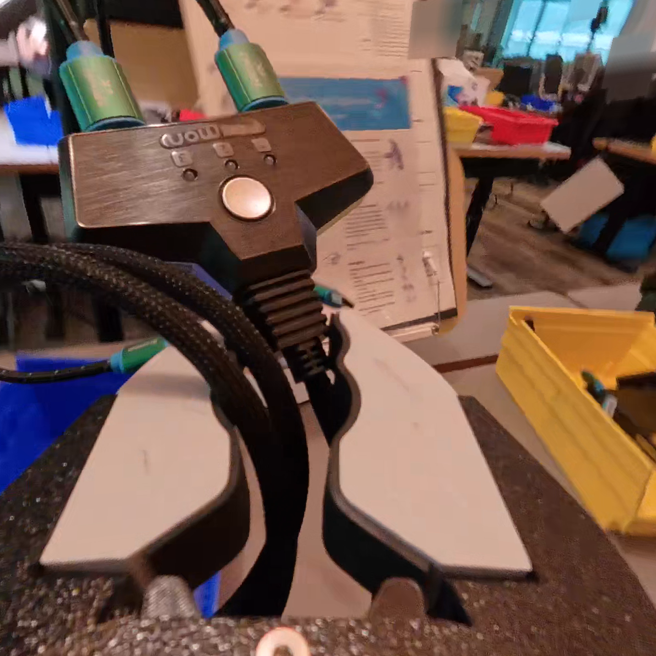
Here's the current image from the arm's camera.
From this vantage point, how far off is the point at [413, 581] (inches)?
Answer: 2.4 in
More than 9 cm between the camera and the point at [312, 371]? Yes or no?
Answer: yes
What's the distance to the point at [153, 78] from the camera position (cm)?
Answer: 140.6 cm
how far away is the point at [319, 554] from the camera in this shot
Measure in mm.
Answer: 391 mm
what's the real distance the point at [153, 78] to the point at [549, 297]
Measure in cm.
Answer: 131.8 cm
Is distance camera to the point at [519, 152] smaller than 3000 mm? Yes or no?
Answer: yes
